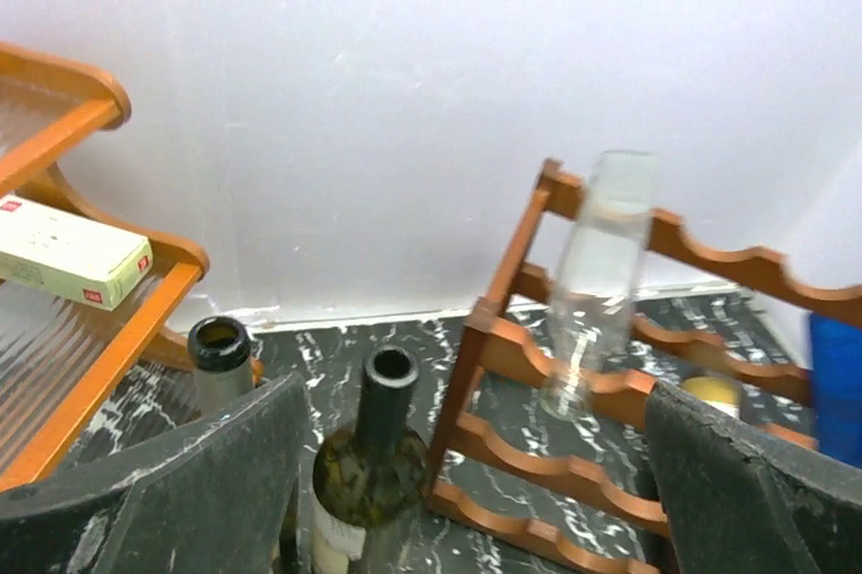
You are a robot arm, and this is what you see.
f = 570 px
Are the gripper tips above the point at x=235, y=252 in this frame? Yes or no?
No.
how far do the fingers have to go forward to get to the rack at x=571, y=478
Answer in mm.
103 mm.
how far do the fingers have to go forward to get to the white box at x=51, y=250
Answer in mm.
220 mm.
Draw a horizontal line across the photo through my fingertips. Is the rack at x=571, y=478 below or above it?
In the photo, the rack at x=571, y=478 is below the fingertips.
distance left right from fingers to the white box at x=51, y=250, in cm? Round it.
It comes to 31 cm to the left.
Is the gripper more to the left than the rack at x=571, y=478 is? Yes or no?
Yes
